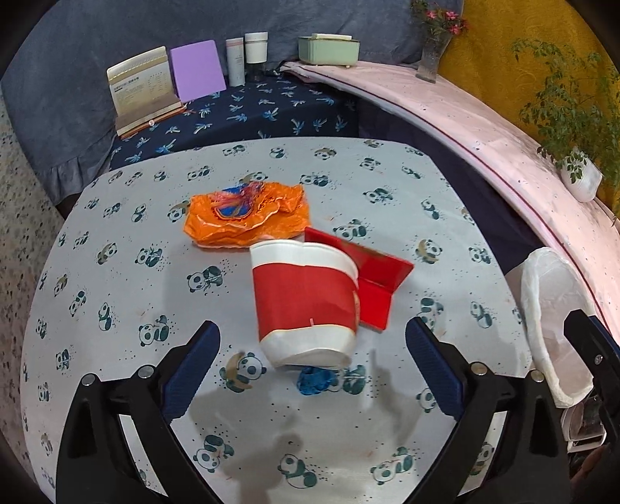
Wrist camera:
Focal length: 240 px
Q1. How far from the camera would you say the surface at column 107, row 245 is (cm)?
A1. Estimated at 22.4 cm.

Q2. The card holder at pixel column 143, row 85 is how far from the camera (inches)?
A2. Roughly 18.4 in.

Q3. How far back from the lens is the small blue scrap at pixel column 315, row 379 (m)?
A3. About 0.143 m from the camera.

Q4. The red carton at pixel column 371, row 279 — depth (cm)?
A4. Estimated at 20.4 cm.

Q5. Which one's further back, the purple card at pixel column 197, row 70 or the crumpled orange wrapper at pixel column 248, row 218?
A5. The farther one is the purple card.

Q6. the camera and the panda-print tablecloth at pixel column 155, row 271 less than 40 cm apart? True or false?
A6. True.

